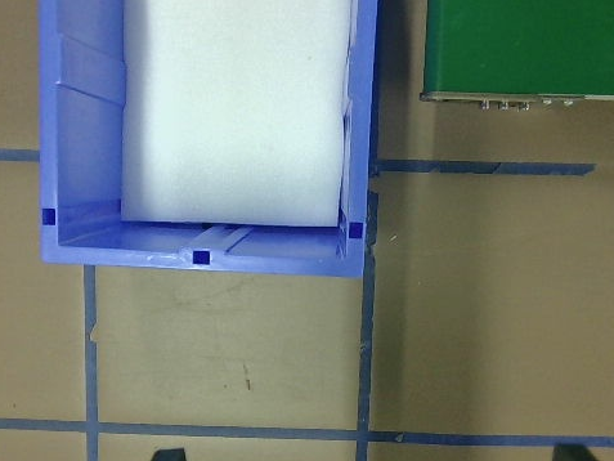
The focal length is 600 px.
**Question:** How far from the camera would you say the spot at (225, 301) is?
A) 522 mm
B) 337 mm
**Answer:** A) 522 mm

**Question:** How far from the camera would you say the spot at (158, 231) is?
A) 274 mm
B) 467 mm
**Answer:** B) 467 mm

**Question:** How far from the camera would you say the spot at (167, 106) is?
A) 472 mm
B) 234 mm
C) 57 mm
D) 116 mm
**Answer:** A) 472 mm

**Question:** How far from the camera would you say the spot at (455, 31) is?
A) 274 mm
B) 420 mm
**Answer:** B) 420 mm

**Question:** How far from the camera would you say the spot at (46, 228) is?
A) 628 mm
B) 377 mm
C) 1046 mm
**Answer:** B) 377 mm

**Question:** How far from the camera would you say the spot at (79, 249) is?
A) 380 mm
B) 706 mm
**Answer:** A) 380 mm

